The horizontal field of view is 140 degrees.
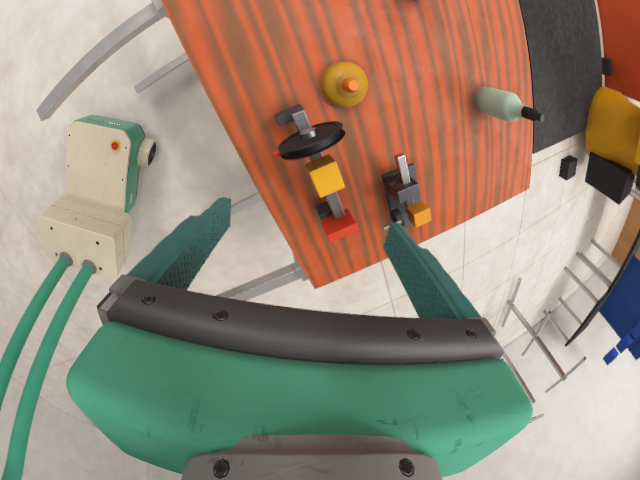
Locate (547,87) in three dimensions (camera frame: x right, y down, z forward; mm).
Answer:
(1502, -1007, 1052)

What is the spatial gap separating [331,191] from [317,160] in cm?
5.7

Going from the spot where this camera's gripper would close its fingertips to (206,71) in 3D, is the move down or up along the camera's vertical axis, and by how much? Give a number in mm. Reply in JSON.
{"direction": "up", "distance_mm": 280}

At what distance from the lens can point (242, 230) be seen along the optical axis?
139.4cm

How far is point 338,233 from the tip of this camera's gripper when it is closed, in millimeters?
275

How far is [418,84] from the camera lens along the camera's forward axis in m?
0.444

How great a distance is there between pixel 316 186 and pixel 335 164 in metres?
0.046

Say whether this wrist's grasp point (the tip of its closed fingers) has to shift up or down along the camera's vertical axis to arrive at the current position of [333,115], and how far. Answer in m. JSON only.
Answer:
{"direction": "up", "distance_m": 0.222}

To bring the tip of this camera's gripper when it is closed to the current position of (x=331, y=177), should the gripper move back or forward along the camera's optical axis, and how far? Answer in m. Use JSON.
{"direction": "forward", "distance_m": 0.197}

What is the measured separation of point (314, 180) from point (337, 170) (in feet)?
0.129

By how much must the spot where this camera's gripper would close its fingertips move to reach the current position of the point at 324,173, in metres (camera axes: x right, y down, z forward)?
(0.015, -0.090, 0.191)

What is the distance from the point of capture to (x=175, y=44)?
0.785m

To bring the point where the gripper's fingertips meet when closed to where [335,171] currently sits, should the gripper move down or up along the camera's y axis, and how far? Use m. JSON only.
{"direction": "up", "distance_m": 0.094}

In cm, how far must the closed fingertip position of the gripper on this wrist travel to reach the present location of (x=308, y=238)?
40.2

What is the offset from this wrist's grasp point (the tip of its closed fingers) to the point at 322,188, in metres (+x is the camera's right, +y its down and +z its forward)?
(0.012, -0.069, 0.205)

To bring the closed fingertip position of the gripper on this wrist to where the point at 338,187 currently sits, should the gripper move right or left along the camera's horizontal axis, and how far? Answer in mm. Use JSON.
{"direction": "right", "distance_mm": 38}

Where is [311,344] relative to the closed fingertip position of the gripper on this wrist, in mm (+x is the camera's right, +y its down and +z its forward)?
(6, 41, -142)

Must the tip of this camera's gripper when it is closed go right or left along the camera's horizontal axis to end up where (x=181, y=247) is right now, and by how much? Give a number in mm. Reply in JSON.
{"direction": "left", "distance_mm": 61}

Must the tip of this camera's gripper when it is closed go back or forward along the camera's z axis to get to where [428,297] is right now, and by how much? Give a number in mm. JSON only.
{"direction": "back", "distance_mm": 76}

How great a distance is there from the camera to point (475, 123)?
0.513 meters
